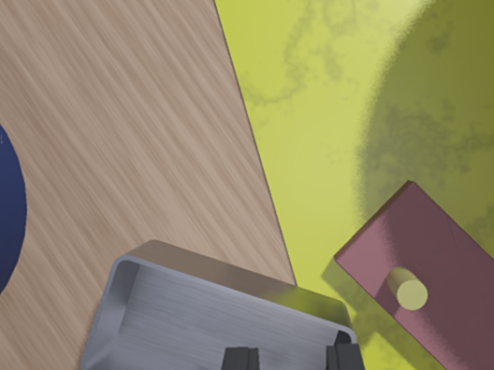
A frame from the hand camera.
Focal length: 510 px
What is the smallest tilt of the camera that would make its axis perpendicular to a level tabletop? about 7°
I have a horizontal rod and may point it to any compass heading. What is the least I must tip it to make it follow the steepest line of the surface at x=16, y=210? about 90°
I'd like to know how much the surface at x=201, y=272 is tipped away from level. about 90°
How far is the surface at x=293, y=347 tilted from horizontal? about 0°
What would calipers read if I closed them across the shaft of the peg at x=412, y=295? about 9 mm
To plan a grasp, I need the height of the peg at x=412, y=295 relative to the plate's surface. about 19 mm
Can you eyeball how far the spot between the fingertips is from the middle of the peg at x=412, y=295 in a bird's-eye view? about 37 mm
